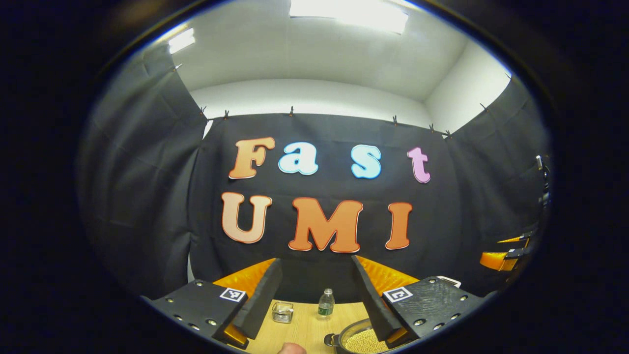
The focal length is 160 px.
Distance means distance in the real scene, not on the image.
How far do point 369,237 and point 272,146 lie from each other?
2.094ft

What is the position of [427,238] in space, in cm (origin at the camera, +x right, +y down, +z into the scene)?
(45.6, 26.7, 46.6)

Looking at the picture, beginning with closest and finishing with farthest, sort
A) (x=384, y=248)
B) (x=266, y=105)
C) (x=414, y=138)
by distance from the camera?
(x=384, y=248) < (x=414, y=138) < (x=266, y=105)

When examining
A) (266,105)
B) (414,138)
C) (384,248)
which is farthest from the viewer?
(266,105)

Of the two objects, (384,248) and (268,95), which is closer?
(384,248)

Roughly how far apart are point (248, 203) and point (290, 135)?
43.1 cm

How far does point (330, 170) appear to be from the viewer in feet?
2.225

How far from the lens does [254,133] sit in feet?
2.477

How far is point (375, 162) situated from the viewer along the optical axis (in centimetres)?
64.8

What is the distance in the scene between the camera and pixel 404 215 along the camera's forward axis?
528mm

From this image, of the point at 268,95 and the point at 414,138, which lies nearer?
the point at 414,138

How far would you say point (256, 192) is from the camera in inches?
26.72

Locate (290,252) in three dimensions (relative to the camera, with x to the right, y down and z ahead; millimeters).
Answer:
(-97, 345, 586)

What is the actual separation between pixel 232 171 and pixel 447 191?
39.75 inches

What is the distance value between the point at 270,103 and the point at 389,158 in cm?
119.1

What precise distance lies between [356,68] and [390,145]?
1520 millimetres

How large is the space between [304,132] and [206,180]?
0.559 meters

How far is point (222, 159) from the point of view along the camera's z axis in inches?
27.59

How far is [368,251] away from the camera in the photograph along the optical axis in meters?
0.515

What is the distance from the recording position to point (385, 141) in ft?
2.300

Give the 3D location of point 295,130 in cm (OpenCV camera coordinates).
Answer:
(-9.8, -29.0, 77.5)

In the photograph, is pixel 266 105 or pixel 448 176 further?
pixel 266 105

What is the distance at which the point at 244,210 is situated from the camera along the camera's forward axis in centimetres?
65.7
